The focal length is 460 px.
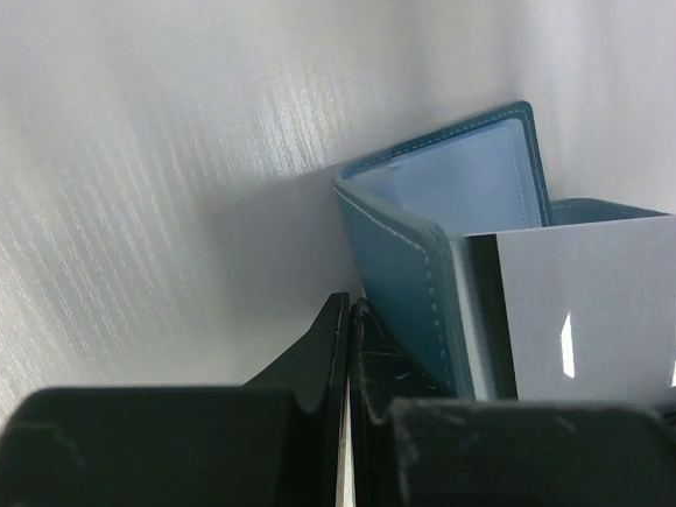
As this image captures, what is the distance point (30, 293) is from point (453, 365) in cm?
10.4

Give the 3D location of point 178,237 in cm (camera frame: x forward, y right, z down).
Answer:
(12.6, -4.4, -0.5)

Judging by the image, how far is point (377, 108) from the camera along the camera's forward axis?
0.141 meters

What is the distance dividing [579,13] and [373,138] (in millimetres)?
97

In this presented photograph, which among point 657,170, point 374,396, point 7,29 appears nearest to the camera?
point 374,396

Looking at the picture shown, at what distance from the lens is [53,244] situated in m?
0.115

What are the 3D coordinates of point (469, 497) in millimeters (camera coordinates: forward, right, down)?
(29, 9, 16)

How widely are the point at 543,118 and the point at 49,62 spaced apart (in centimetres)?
15.7

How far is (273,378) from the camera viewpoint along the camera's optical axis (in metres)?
0.083

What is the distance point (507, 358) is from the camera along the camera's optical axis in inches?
3.43

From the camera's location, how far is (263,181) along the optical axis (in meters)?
0.132

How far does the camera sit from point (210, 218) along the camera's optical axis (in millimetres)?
129

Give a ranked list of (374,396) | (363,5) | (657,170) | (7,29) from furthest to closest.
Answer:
(657,170)
(363,5)
(7,29)
(374,396)

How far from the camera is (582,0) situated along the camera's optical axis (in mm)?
164

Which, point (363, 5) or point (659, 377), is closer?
point (659, 377)

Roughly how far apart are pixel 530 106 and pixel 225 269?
12.0 cm

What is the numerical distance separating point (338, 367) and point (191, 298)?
0.060 meters

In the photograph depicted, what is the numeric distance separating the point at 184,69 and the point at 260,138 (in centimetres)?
2.6

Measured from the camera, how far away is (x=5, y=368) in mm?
116

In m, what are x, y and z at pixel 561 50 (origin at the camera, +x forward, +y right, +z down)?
(0.165, 0.082, -0.075)

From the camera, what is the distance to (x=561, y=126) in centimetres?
17.2

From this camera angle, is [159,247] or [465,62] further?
[465,62]

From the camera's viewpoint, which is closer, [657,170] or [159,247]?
[159,247]
